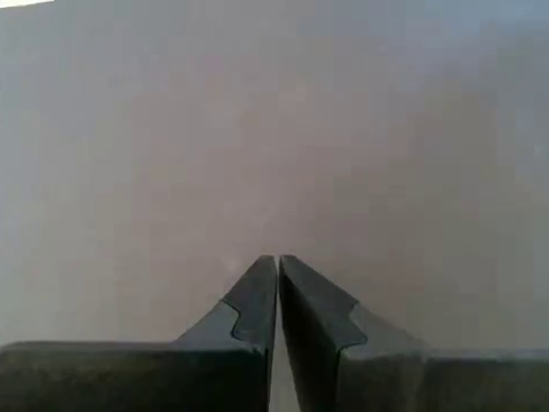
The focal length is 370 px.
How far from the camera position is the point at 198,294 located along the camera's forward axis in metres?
0.13

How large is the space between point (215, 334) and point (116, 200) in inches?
4.07

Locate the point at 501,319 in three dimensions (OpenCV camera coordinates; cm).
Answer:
(6.5, 3.3, 11.0)

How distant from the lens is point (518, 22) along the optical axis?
0.13 metres

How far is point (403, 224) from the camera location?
121 millimetres

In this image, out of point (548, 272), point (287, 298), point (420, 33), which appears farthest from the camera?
point (420, 33)

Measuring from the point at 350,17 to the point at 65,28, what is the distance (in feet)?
0.44

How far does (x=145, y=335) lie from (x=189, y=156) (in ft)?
0.23

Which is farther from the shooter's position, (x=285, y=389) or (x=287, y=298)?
(x=285, y=389)

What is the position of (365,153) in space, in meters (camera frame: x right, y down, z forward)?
(0.030, -0.018, 0.129)

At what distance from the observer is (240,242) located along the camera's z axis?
0.428ft

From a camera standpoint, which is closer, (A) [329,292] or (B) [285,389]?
(A) [329,292]

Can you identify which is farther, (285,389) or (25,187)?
(25,187)

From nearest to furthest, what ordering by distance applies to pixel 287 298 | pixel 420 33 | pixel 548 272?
pixel 287 298, pixel 548 272, pixel 420 33

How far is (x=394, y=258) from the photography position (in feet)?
0.39

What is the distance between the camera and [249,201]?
133mm

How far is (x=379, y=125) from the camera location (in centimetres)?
13.0

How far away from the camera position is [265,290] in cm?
8.0

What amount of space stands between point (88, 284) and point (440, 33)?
0.520 feet

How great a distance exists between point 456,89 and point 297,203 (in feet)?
0.21

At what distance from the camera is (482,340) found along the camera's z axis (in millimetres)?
110

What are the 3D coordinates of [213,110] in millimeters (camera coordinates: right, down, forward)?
(-24, -37, 144)

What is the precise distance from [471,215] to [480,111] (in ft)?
0.11
